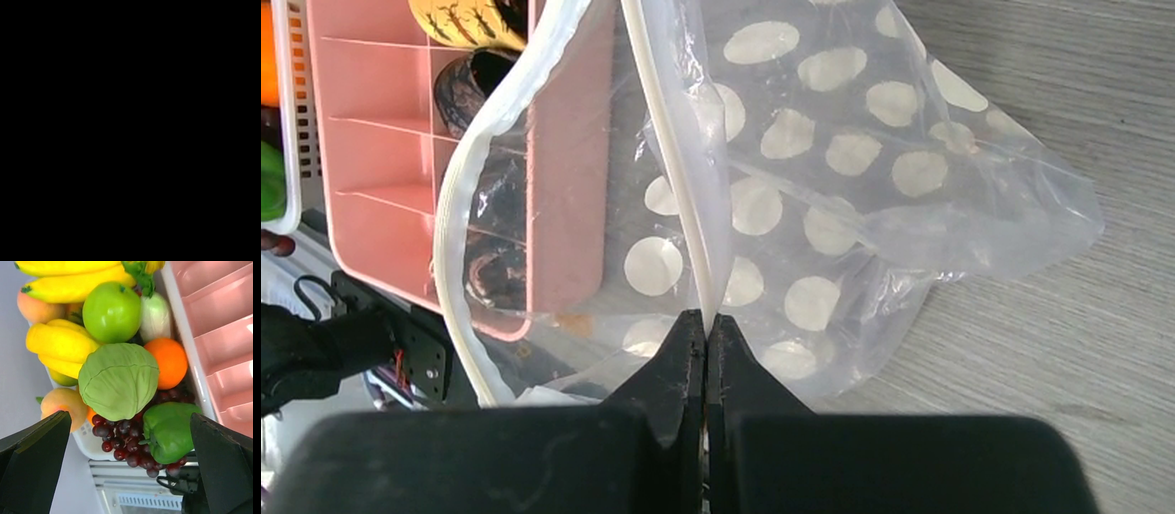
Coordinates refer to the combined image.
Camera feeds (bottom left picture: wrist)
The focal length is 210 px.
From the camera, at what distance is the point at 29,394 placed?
422 millimetres

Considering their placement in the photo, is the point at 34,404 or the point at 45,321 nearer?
the point at 45,321

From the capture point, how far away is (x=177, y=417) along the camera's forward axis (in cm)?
25.7

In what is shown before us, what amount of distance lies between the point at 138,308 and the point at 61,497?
427 mm

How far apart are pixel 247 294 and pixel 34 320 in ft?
1.116

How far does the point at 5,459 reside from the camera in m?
0.074

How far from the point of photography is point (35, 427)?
10.8 centimetres

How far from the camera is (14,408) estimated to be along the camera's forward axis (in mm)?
394

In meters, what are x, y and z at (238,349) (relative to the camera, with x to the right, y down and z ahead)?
(0.187, -0.064, 0.337)

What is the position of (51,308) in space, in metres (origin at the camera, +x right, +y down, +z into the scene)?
(-0.117, -0.125, 0.329)

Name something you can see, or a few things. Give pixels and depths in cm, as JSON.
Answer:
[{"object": "green apple", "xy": [112, 311], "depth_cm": 25.3}, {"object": "cabbage", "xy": [118, 379], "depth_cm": 22.1}]

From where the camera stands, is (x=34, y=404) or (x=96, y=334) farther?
(x=34, y=404)

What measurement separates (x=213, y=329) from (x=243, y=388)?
114mm

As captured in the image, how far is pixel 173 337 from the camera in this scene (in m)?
0.325

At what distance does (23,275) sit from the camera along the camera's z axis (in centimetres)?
44.1

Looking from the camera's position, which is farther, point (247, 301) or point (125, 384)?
point (247, 301)

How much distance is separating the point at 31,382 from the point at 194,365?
0.325m

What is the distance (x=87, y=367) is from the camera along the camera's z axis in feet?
0.766
